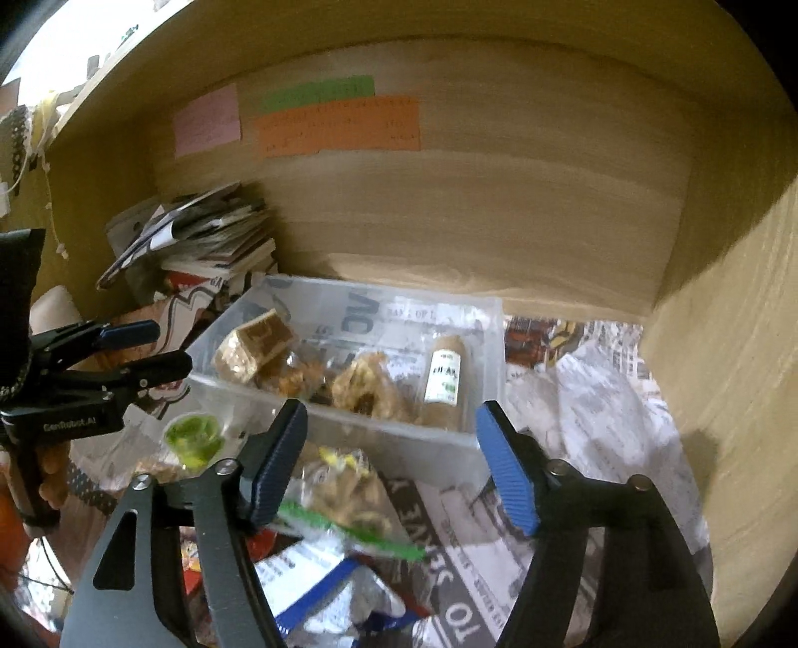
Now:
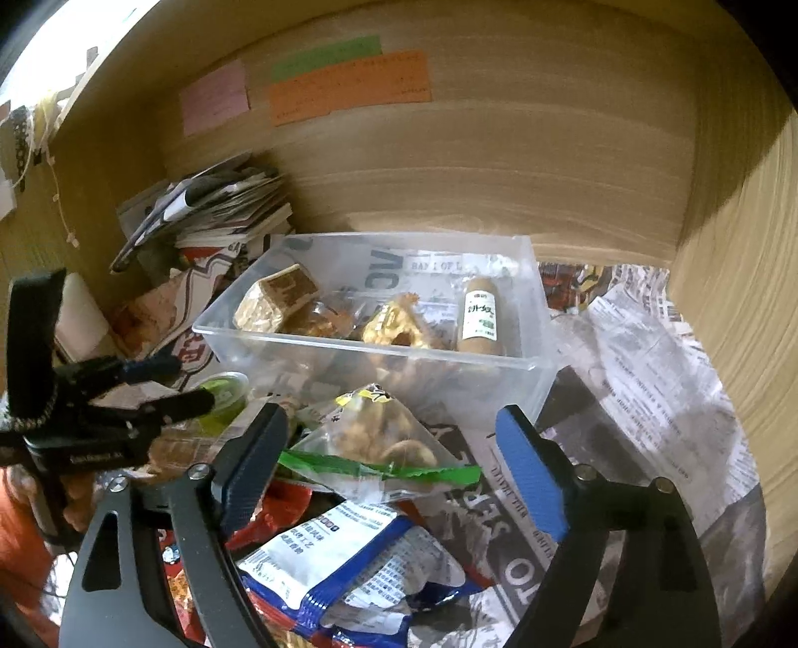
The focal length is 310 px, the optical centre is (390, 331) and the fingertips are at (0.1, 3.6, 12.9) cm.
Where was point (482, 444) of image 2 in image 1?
[435, 500]
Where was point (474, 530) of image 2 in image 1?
[420, 576]
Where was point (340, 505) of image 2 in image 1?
[296, 544]
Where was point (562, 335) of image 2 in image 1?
[525, 394]
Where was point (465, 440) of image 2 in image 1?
[419, 495]
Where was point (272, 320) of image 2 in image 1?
[247, 368]
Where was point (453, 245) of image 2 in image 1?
[427, 298]
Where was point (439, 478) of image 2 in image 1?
[393, 549]
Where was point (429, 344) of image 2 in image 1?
[390, 408]
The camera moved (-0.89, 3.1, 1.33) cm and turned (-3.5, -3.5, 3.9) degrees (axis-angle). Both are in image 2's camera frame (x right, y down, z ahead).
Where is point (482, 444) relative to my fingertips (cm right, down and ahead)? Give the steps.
Same point in image 1: (435, 500)
Lens distortion: too large to triangulate
Depth ≈ 19.0 cm
Right of the camera ≈ 6.1 cm
Down from the camera ≈ 7.5 cm
From the fingertips = (right, down, depth) − fingertips = (6.1, 7.5, 19.0) − (0.1, 3.6, 12.9) = (6.0, 3.9, 6.1) cm
Would closing now pinch that exact spot? no
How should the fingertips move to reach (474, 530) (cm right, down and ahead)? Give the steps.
Same point in image 1: (420, 576)
Lens distortion: too large to triangulate
Depth ≈ 14.2 cm
Right of the camera ≈ 4.7 cm
Down from the camera ≈ 11.1 cm
From the fingertips = (right, down, depth) − fingertips = (4.7, 11.1, 14.2) − (0.1, 3.6, 12.9) = (4.6, 7.5, 1.3) cm
Would closing now pinch that exact spot? no
